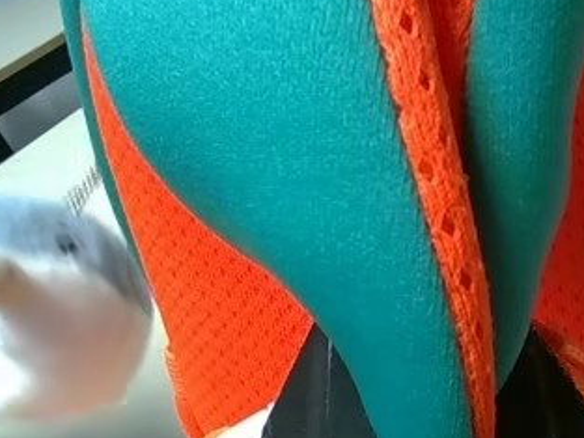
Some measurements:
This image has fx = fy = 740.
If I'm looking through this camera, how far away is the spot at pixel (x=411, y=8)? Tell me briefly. From the lens, the spot at pixel (x=411, y=8) is about 6.5 cm away.
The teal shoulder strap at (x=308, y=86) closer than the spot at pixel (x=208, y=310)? yes
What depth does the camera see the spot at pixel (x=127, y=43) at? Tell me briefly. The spot at pixel (x=127, y=43) lies at roughly 7.7 cm from the camera.
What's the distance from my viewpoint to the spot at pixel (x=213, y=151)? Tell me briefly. The spot at pixel (x=213, y=151) lies at roughly 7.5 cm from the camera.
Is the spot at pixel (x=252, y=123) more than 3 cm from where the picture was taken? yes
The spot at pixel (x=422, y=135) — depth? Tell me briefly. The spot at pixel (x=422, y=135) has a depth from the camera of 6.6 cm.
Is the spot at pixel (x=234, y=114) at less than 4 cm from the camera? no
